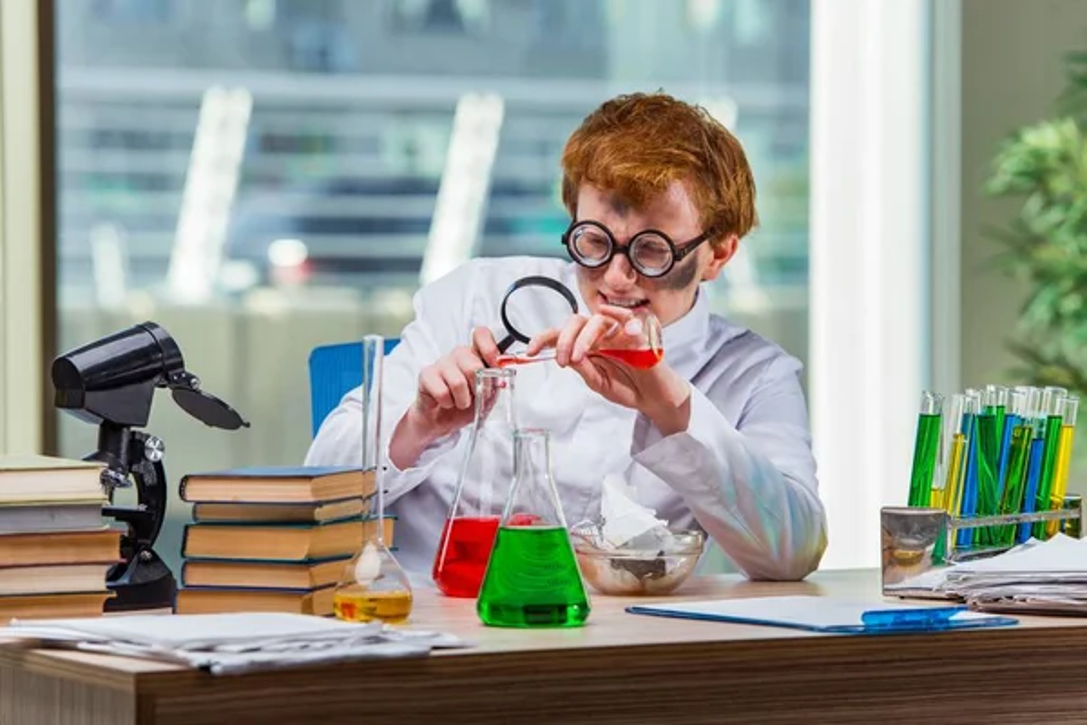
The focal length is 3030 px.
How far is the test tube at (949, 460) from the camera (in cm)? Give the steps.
Edge pixels: (958, 393), (942, 509)
Actual span ≈ 10.0 cm
Apparent span = sqrt((958 - 942)^2 + (509 - 393)^2) = 117 px
Depth = focal length * actual span / apparent span = 3030 * 10.0 / 117 = 259.0 cm
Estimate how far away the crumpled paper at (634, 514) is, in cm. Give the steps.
Edge pixels: (616, 475), (616, 546)
Actual span ≈ 6.0 cm
Apparent span = 546 - 475 = 71 px
Depth = focal length * actual span / apparent span = 3030 * 6.0 / 71 = 256.1 cm
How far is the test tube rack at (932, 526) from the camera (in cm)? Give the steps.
Edge pixels: (880, 538), (1081, 528)
Actual span ≈ 16.9 cm
Apparent span = sqrt((1081 - 880)^2 + (538 - 528)^2) = 201 px
Depth = focal length * actual span / apparent span = 3030 * 16.9 / 201 = 254.8 cm
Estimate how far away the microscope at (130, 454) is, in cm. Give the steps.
Edge pixels: (106, 336), (173, 606)
Actual span ≈ 23.5 cm
Apparent span = sqrt((173 - 106)^2 + (606 - 336)^2) = 278 px
Depth = focal length * actual span / apparent span = 3030 * 23.5 / 278 = 256.1 cm
